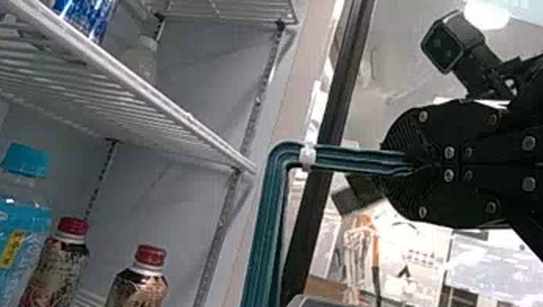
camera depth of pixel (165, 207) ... 62.4 centimetres.
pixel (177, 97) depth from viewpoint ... 66.5 centimetres.
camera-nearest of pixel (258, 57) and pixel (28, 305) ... Pixel (28, 305).
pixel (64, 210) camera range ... 61.9 centimetres.
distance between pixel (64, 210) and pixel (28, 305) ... 21.3 centimetres.
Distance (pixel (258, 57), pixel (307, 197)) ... 27.7 centimetres.
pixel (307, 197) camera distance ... 55.9 centimetres.
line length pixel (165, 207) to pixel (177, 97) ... 21.2 centimetres.
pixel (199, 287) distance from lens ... 56.4 centimetres.
